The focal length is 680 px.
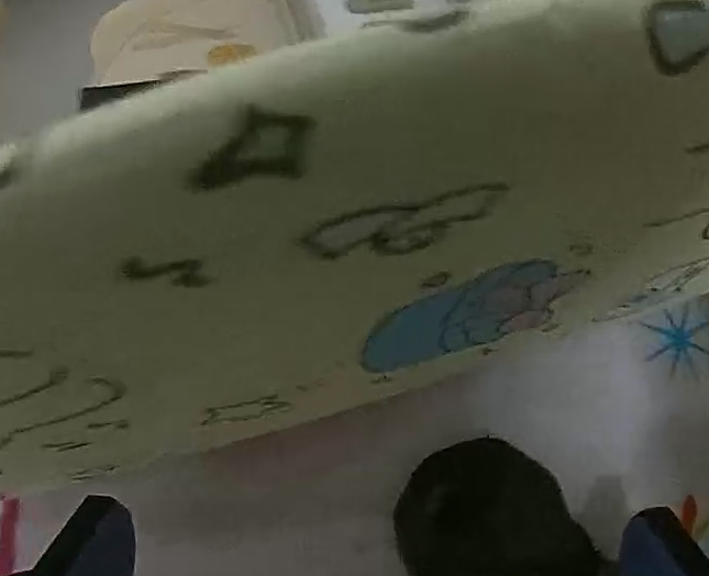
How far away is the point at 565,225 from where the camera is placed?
0.062m

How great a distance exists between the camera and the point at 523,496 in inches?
4.66

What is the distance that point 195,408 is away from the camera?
0.085m

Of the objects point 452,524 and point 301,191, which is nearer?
point 301,191

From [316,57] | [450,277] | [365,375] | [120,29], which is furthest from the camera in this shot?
[120,29]

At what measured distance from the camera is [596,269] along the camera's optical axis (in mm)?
78

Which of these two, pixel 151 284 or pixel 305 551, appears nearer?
pixel 151 284

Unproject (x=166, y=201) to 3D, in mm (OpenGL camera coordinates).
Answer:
(-12, 5, -41)

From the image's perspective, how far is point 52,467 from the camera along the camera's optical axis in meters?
0.097

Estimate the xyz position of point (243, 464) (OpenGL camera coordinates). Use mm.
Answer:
(-22, -34, -127)

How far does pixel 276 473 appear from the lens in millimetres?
126

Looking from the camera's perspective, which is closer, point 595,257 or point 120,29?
point 595,257

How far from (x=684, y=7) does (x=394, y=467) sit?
0.103 m

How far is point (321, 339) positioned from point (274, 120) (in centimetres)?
3.8

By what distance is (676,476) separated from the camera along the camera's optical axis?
12.1 centimetres

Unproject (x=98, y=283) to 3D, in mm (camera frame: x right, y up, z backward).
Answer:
(-19, 0, -47)

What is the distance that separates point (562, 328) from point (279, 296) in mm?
59

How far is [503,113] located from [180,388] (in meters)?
0.050

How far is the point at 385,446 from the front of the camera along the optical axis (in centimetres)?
12.7

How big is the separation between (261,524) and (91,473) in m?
0.034

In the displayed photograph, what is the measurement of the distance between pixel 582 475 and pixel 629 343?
0.029 metres

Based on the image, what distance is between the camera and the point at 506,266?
6.9 centimetres

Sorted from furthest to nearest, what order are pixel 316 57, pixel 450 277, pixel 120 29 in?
1. pixel 120 29
2. pixel 450 277
3. pixel 316 57
